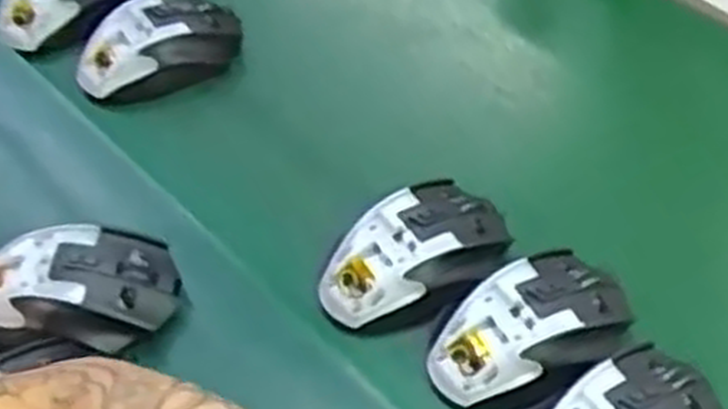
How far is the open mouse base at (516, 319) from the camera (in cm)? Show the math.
Opposite edges: (426, 369), (624, 292)
Real span: about 11.8 cm
Span in the image = sqrt((624 - 426)^2 + (369 - 292)^2) = 212 px
Focal length: about 1020 px
Depth = focal length * real span / span in the image = 1020 * 11.8 / 212 = 56.8 cm
